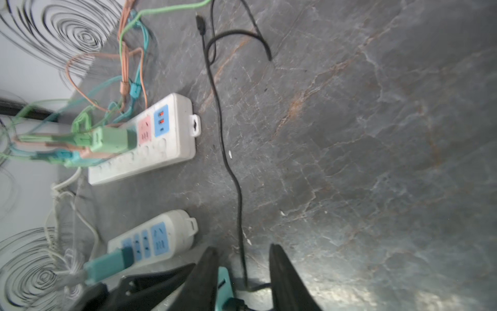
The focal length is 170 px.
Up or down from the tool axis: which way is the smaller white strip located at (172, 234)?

You'd move down.

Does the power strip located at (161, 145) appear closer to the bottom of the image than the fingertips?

No.

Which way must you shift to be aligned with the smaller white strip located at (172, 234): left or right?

Confirmed: left.

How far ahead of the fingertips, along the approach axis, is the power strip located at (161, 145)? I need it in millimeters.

145mm from the fingertips.

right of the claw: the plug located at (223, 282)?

No

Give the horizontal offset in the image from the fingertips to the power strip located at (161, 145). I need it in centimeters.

For the power strip located at (161, 145): 10.3cm left.

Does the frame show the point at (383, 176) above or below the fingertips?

In the frame, the point at (383, 176) is above the fingertips.

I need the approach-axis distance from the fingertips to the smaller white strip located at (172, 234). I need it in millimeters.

I'd say 84mm.

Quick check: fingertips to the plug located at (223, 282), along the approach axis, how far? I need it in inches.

1.7in from the fingertips.

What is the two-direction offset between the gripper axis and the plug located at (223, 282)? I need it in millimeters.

You'd move 19mm left and 106mm down.

